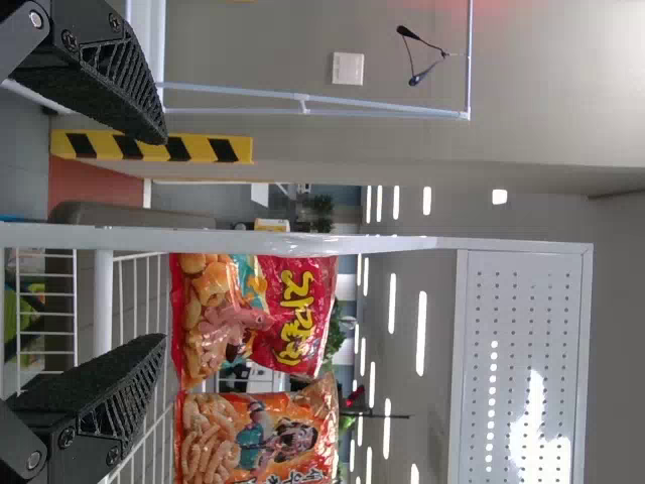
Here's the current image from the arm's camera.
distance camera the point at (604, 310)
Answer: 217.2 centimeters
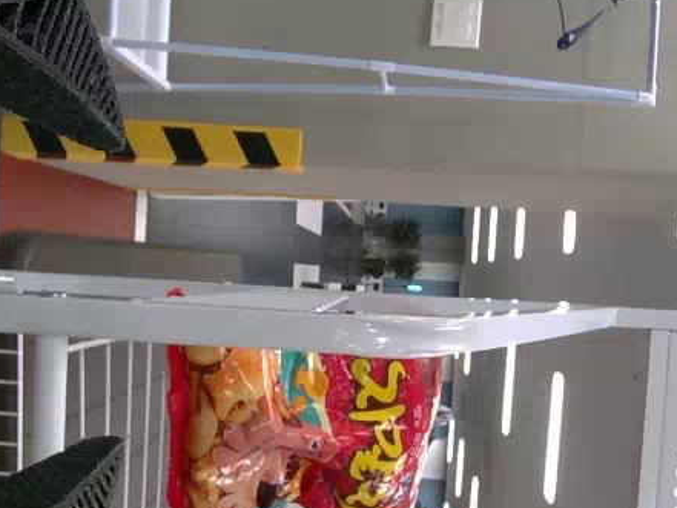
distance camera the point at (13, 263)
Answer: 52.3 centimeters
